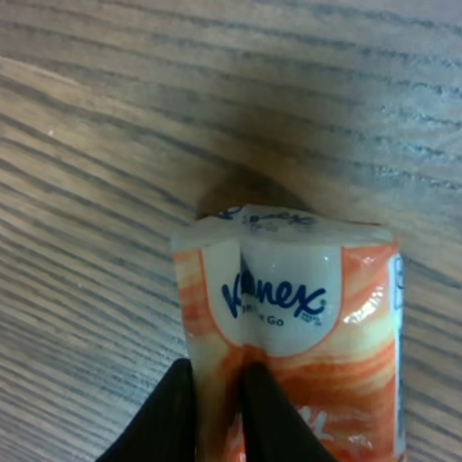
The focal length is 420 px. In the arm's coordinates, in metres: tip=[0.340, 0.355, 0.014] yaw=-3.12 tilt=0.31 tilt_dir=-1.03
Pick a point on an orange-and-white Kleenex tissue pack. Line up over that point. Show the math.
Orange-and-white Kleenex tissue pack: at (290, 275)
Going straight down, the gripper lands at: (221, 382)
Error right in the picture ~ 0.015 m
Error up in the picture ~ 0.026 m
Picture right, in the arm's axes = (cos(yaw), sin(yaw)) = (cos(-3.12), sin(-3.12)) = (-1.000, -0.022)
Picture up, in the arm's axes = (-sin(yaw), cos(yaw)) = (0.022, -1.000)
Move = error right * picture right + error up * picture up = 0.015 * (-1.000, -0.022) + 0.026 * (0.022, -1.000) = (-0.014, -0.026) m
New position = tip + move = (0.340, 0.355) + (-0.014, -0.026) = (0.326, 0.329) m
Distance to move = sqrt((-0.014)**2 + (-0.026)**2) = 0.030 m
Lined up to begin with (within 0.02 m)? 0.030 >= 0.02, so no
